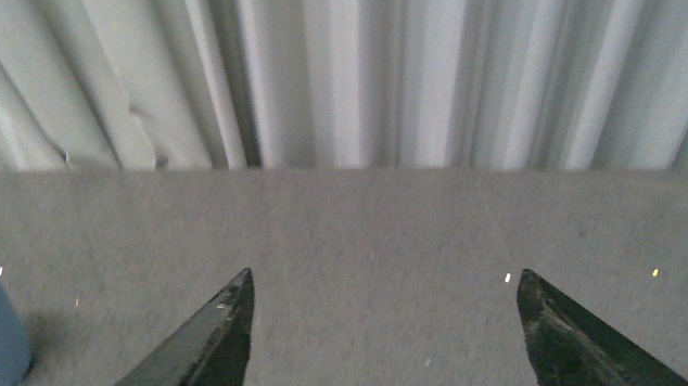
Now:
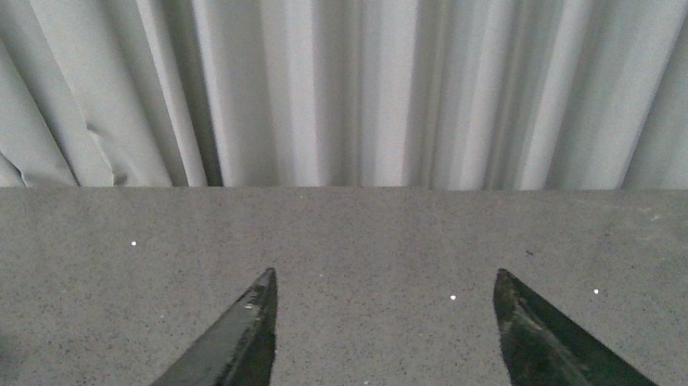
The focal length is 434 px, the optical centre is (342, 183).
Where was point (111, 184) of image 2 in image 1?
[152, 167]
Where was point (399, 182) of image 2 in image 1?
[442, 162]
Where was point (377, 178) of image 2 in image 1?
[418, 157]
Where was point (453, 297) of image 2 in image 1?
[507, 277]
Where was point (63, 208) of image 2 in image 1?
[109, 191]
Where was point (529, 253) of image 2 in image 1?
[581, 233]
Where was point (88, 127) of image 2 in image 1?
[131, 110]
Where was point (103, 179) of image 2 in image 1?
[145, 161]
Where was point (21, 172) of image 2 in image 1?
[66, 155]
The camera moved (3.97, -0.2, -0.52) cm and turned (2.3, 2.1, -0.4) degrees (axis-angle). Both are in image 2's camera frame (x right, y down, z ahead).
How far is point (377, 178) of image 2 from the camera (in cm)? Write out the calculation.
Match in image 1: (418, 157)
Lens distortion: small
With the camera's turn undone = (418, 157) rotated by (-2.3, -2.1, 0.4) degrees = (402, 175)
Parallax in x = 402 − 377 = 25 px
Pixels from centre = 402 − 342 = 60 px
Depth = (focal length × move right − pixels from centre × move ahead) ÷ parallax = (434 × 3.97 − 60 × (-0.52)) ÷ 25 = (1722.98 − (-31.2)) ÷ 25 = 1754.18 ÷ 25 = 70.2 cm
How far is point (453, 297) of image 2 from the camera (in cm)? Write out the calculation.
Match in image 1: (507, 277)
Lens distortion: small
With the camera's turn undone = (507, 277) rotated by (-2.3, -2.1, 0.4) degrees = (490, 295)
Parallax in x = 490 − 453 = 37 px
Pixels from centre = 490 − 342 = 148 px
Depth = (focal length × move right − pixels from centre × move ahead) ÷ parallax = (434 × 3.97 − 148 × (-0.52)) ÷ 37 = (1722.98 − (-76.96)) ÷ 37 = 1799.94 ÷ 37 = 48.6 cm
